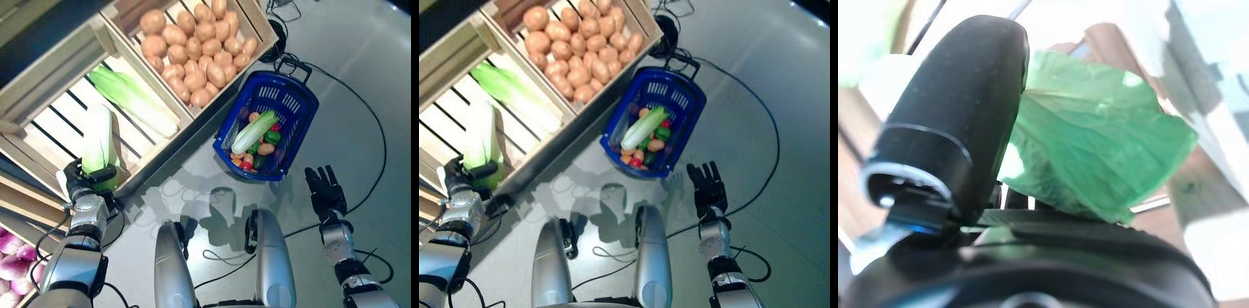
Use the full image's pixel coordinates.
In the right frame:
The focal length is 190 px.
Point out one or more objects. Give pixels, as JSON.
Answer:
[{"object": "green leaf", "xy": [1094, 141]}]

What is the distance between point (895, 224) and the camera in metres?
0.052

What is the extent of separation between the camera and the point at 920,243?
52 millimetres
